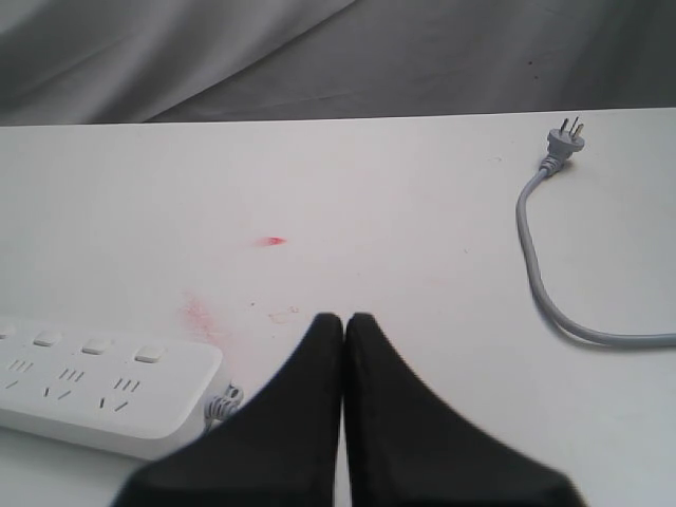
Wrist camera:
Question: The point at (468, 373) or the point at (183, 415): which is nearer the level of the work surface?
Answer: The point at (468, 373)

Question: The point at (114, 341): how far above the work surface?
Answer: 31 mm

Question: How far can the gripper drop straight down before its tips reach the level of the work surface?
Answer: 173 mm

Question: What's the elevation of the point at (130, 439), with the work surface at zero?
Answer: 29 mm

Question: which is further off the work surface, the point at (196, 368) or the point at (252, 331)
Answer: The point at (196, 368)

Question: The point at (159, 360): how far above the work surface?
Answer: 31 mm

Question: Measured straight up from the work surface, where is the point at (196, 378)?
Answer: 32 mm

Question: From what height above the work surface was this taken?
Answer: 267 mm

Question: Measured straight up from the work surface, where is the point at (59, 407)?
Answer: 32 mm

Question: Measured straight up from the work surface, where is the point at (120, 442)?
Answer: 23 mm

